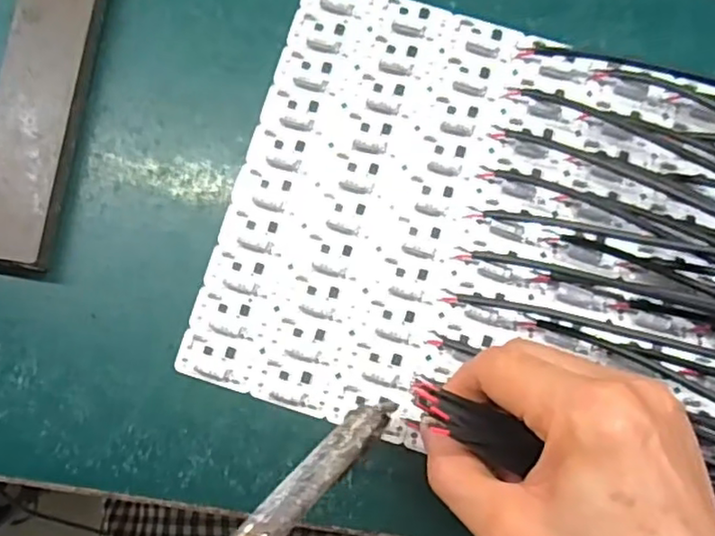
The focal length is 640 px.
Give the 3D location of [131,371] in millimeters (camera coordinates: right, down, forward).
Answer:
(-101, 46, 271)

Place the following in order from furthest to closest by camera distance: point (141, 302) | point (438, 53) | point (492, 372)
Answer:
point (438, 53) > point (141, 302) > point (492, 372)

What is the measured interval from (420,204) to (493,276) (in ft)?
0.149

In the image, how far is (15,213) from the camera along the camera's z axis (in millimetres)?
265

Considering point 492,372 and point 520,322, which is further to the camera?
point 520,322

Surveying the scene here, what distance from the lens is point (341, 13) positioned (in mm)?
311

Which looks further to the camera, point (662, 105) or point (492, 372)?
point (662, 105)

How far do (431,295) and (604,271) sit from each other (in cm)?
7.8

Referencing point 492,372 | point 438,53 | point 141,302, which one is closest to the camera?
point 492,372

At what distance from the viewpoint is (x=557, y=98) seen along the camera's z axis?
0.310m

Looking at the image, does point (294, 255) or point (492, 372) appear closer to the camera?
point (492, 372)

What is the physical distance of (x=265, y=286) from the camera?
0.282 metres

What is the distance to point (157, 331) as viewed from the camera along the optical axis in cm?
27.5

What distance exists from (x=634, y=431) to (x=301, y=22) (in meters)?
0.226

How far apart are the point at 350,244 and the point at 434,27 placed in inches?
4.37

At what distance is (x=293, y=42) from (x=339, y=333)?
0.451 ft

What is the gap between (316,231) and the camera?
28.9cm

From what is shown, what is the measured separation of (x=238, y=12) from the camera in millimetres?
308

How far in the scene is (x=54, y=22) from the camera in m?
0.281

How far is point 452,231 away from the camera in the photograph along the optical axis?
11.62 inches

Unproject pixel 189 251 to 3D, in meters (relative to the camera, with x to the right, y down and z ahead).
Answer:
(-0.076, -0.007, 0.281)

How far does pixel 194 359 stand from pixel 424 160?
0.451 ft

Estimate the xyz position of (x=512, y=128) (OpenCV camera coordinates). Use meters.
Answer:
(0.069, -0.062, 0.307)
